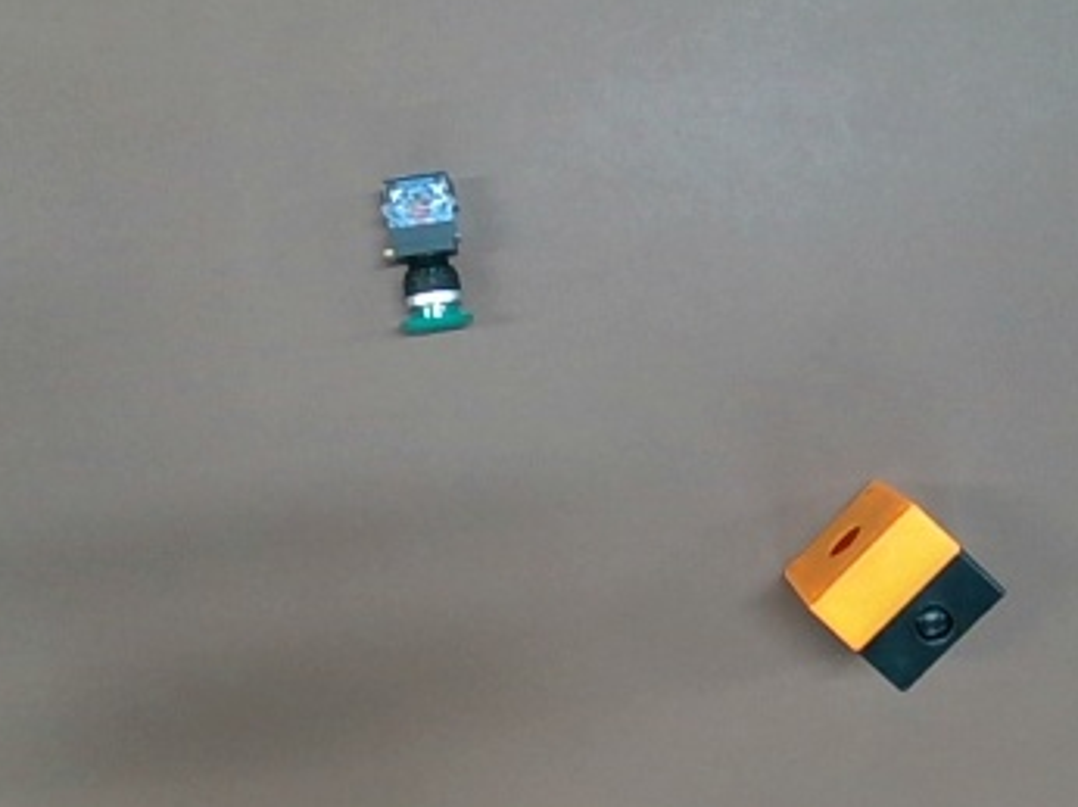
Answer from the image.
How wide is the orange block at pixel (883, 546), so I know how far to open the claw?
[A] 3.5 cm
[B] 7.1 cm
B
